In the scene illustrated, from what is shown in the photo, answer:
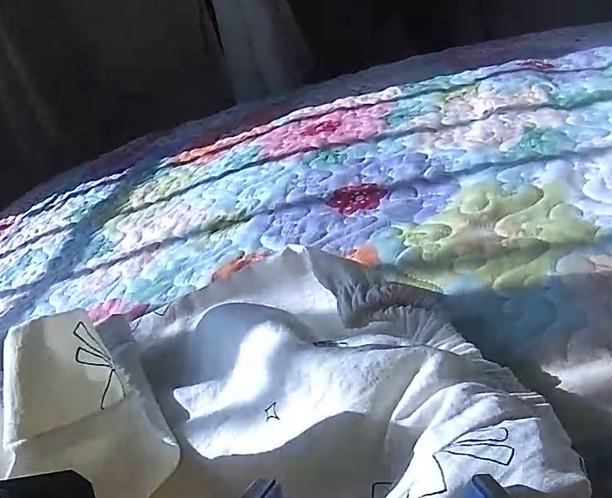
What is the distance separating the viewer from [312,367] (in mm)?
237

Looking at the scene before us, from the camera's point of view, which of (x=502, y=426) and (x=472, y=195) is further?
(x=472, y=195)

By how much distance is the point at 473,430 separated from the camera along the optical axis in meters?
0.176

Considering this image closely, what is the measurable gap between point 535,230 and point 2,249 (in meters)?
0.722

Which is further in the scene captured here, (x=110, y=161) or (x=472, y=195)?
(x=110, y=161)

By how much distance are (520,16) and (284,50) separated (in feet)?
1.500

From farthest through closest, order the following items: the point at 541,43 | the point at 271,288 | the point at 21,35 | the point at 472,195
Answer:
the point at 21,35, the point at 541,43, the point at 472,195, the point at 271,288

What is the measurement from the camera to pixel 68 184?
3.064ft

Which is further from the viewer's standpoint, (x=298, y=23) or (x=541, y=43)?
(x=298, y=23)

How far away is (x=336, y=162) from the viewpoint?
1.813ft

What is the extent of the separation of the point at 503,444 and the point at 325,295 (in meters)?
0.161

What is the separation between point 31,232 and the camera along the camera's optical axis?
2.572 ft

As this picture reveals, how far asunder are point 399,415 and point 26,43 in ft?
4.566

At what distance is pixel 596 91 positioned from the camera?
1.719 ft

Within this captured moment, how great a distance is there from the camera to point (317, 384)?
23.0cm

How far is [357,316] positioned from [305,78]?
3.083 feet

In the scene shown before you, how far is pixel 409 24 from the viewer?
1.105m

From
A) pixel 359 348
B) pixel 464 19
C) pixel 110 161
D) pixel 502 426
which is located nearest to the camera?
pixel 502 426

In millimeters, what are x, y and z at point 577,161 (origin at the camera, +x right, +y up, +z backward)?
(190, 67, -410)

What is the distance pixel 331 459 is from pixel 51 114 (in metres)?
1.343

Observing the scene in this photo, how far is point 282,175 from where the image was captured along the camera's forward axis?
1.854 feet

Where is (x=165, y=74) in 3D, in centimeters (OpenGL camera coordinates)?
(-32.4, 40.6, -136.3)

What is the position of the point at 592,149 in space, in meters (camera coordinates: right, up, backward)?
(0.208, 0.080, -0.420)
